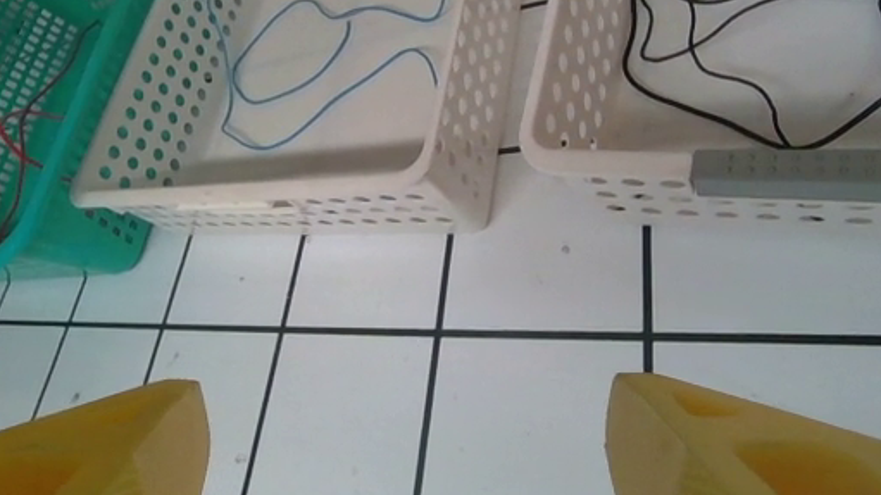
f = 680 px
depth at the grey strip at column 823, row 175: 8.1 in
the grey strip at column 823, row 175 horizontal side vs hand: Right
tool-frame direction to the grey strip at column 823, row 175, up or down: Down
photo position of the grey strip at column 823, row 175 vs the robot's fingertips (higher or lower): Higher
